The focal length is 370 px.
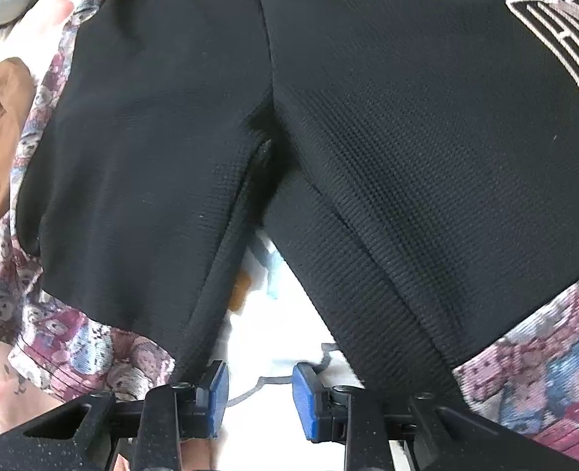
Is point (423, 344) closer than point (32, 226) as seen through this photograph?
Yes

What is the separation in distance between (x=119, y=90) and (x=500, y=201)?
0.279 meters

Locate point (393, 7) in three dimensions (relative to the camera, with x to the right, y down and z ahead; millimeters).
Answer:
(64, -140, 186)

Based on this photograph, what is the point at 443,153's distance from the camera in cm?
15.5

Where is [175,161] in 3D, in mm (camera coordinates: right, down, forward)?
(-67, -45, 210)

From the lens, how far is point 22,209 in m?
0.275

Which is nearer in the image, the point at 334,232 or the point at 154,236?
the point at 334,232

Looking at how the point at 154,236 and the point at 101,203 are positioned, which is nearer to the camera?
the point at 154,236

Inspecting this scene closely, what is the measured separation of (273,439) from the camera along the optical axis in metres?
0.157

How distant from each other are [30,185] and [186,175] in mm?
204

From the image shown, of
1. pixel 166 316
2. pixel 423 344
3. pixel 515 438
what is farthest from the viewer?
pixel 166 316

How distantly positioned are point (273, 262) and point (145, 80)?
0.602ft

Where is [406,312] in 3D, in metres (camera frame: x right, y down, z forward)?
(0.047, 0.030, 0.140)

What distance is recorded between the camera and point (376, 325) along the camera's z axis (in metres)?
0.142

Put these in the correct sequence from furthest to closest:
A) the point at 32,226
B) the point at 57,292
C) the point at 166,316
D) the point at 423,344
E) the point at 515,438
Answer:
the point at 32,226 > the point at 57,292 > the point at 166,316 > the point at 423,344 > the point at 515,438

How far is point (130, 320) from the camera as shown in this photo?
0.653 feet

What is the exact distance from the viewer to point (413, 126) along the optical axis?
0.538 feet

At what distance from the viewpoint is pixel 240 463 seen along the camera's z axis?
0.523 feet

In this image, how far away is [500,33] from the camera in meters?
0.159

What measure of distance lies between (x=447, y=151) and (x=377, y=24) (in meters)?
0.093

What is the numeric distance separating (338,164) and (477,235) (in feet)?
0.229

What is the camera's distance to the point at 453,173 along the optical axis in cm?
15.1

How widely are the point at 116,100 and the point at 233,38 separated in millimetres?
108
